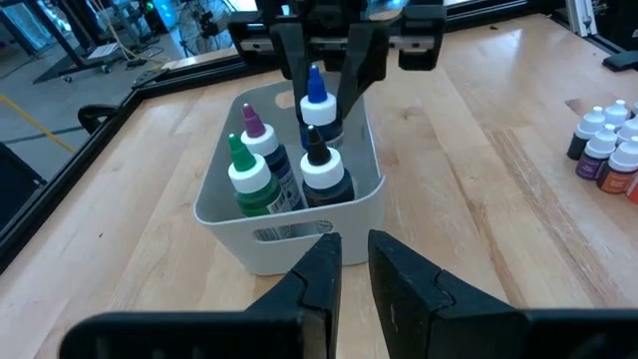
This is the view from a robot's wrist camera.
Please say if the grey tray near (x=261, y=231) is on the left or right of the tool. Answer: Left
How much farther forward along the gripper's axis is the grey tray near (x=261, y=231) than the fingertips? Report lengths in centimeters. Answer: 10.5 centimeters
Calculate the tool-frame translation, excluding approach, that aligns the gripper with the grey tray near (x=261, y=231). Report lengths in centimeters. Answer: Left: 5.3 centimeters, down: 5.5 centimeters
